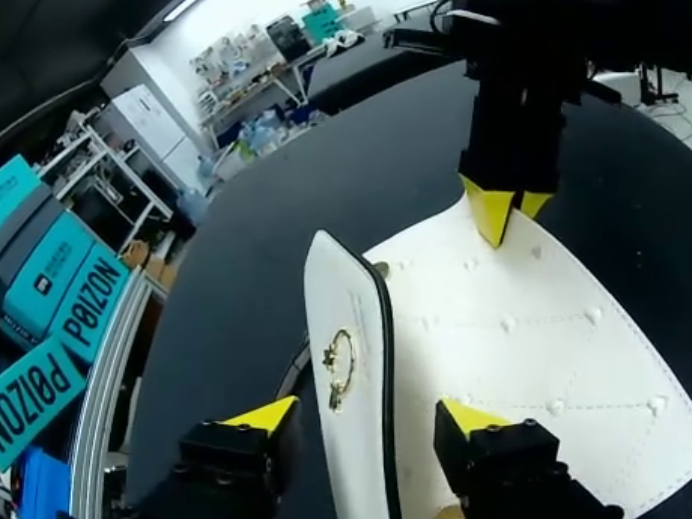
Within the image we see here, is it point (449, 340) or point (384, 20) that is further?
point (384, 20)

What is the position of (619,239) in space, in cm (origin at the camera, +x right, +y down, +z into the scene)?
(18.1, -1.9, 15.5)

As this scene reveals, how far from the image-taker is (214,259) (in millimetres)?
451

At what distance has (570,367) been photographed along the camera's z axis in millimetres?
95

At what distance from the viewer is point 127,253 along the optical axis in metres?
0.868

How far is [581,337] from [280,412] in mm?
118

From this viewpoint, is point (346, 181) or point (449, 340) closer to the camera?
point (449, 340)

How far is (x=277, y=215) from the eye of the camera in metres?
0.421

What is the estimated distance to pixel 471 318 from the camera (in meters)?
0.145

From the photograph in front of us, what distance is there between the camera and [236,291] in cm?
35.1

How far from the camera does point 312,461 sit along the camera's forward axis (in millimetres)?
171

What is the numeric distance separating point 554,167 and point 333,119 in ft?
1.763

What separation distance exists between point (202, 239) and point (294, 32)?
4490 millimetres

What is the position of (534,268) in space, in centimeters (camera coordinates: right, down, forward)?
(9.0, 0.3, 13.4)

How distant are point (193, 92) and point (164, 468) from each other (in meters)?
5.542

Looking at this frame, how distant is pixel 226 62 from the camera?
4.114 metres
